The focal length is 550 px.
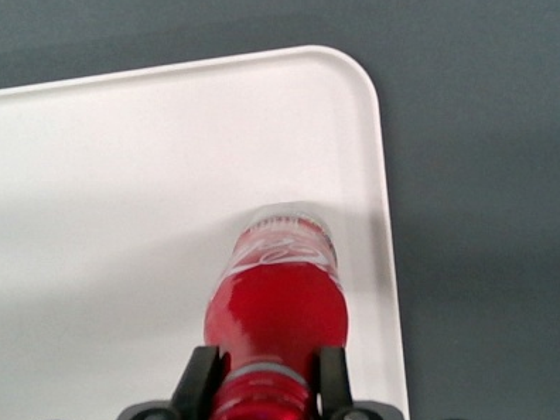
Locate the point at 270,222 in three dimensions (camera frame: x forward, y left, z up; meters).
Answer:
(0.256, 0.004, -0.006)

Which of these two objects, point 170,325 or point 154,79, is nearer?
point 154,79

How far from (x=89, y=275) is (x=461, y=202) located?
222 millimetres

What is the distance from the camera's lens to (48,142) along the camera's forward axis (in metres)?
0.31

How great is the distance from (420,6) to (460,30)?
0.03m

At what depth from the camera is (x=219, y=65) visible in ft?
0.96

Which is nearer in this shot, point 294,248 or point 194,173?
point 294,248

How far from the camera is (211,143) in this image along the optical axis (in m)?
0.30

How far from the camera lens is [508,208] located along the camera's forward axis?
30.7 centimetres

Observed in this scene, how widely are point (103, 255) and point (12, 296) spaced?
6.5 cm

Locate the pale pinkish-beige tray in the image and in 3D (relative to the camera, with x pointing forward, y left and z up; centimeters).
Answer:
[51, 248], at (32.5, 13.4, -2.2)

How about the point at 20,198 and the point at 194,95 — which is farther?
the point at 20,198

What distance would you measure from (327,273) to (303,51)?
0.14 m

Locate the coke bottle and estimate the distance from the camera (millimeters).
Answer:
[273,311], 166 millimeters

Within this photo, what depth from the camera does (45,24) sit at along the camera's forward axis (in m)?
0.29

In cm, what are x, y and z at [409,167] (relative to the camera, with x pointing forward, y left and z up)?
(30.4, -7.3, 2.4)

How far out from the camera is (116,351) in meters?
0.34

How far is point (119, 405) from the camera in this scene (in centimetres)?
35.2

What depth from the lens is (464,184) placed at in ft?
1.00
